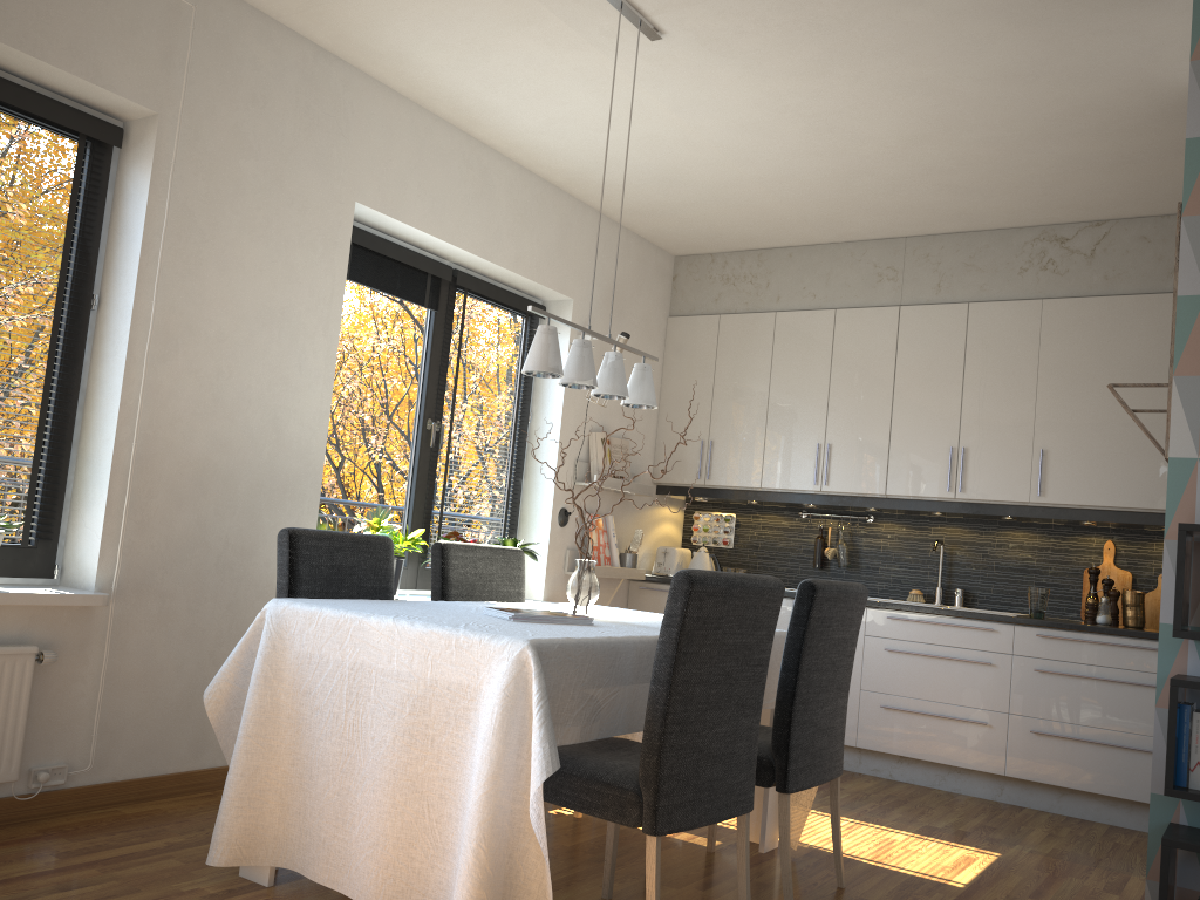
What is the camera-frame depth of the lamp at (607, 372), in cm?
542.6
